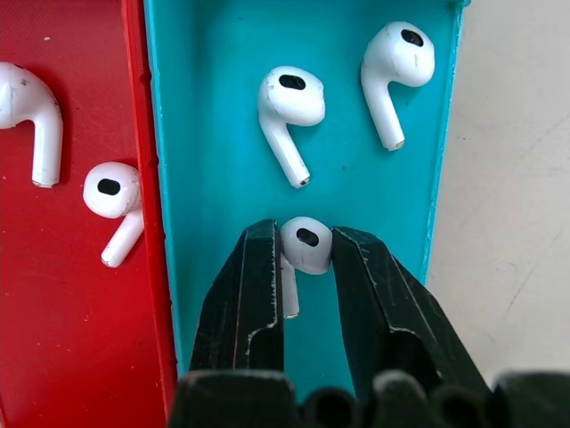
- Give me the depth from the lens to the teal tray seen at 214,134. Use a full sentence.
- Measured from the camera, the teal tray seen at 214,134 is 9.6 cm away.
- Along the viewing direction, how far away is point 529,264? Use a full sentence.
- The picture puts point 529,264 at a depth of 11.4 cm.
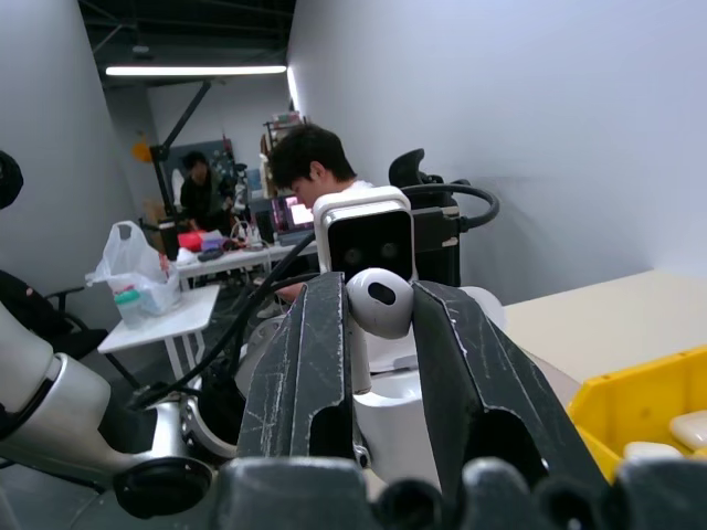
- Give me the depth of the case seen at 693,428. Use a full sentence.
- Measured from the camera, the case seen at 693,428 is 36.6 cm away.
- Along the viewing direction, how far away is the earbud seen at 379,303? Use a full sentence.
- The picture puts the earbud seen at 379,303 at a depth of 9.6 cm.
